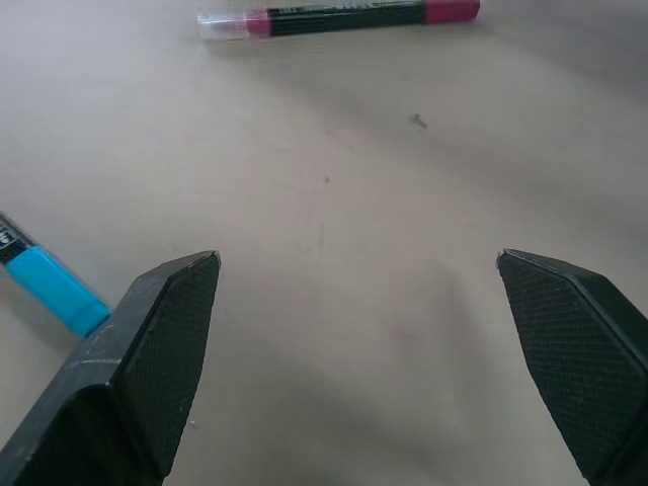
Question: What distance is point 218,287 from the camera at?
Answer: 11.6 centimetres.

Question: I want to know how far point 352,415 is from the camera.
Answer: 9.7 centimetres.

Question: Point 218,287 to point 60,377, how far?
Answer: 6.1 centimetres.

Question: Is point 431,306 at a shallower depth than point 417,27?
Answer: Yep.

Question: How far is point 73,261 from me, looking through this camera?
Answer: 12.2 centimetres.

Question: What depth does the camera see point 60,377 at?
Answer: 5.6 centimetres.

Question: What's the depth to point 294,298?
Answer: 11.8 centimetres.

